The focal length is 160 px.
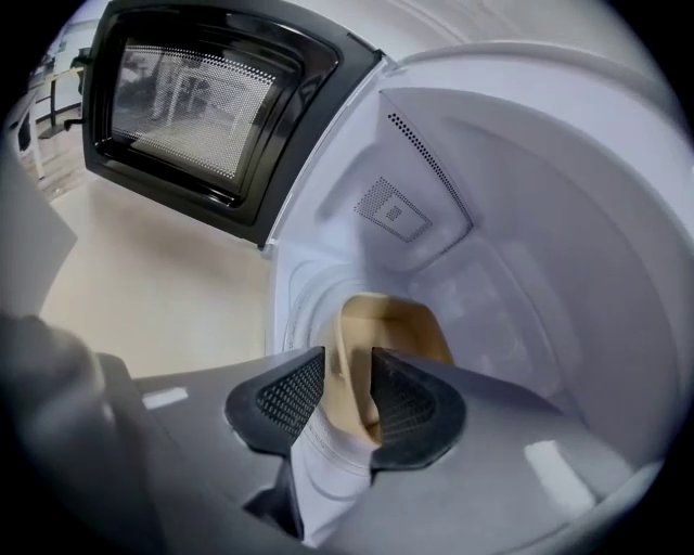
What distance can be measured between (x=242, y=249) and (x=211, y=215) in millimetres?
60

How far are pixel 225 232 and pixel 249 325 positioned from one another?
129 mm

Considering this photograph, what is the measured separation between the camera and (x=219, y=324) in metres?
0.158

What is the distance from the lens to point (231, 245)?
0.192 meters

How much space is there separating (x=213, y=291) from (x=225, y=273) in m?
0.026

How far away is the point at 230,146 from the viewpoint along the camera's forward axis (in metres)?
0.121

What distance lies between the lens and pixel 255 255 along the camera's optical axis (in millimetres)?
210

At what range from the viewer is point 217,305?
16.3 centimetres

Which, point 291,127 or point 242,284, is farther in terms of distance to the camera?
point 242,284

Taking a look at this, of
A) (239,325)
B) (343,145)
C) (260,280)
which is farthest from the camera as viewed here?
(260,280)

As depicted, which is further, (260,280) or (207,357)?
(260,280)

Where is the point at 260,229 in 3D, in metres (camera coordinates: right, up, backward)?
(-0.109, 0.055, -0.190)

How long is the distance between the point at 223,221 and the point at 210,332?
0.438 feet

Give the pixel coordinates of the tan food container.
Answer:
[396, 326]

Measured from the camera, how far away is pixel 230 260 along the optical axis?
0.187m

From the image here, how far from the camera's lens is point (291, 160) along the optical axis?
0.134 meters

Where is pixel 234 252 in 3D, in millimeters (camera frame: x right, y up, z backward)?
(-149, 28, -193)

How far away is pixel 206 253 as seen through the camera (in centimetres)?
16.9
